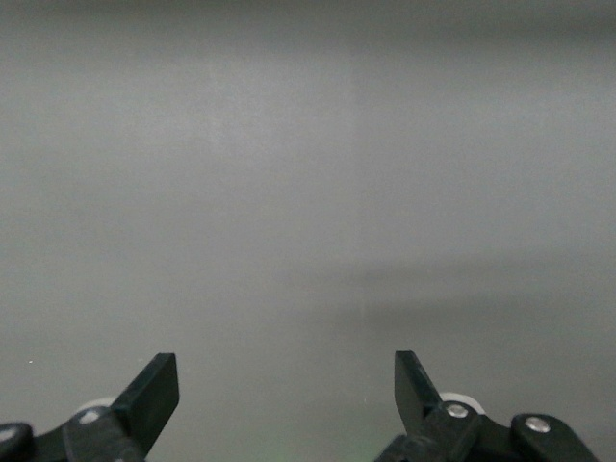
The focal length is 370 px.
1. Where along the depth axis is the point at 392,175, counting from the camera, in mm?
578 mm.
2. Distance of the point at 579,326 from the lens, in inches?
24.3 in.
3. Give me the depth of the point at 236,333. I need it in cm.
62.4 cm.
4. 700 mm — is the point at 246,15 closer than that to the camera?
Yes.
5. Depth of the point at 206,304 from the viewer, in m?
0.616 m.
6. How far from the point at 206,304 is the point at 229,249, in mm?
102 mm.
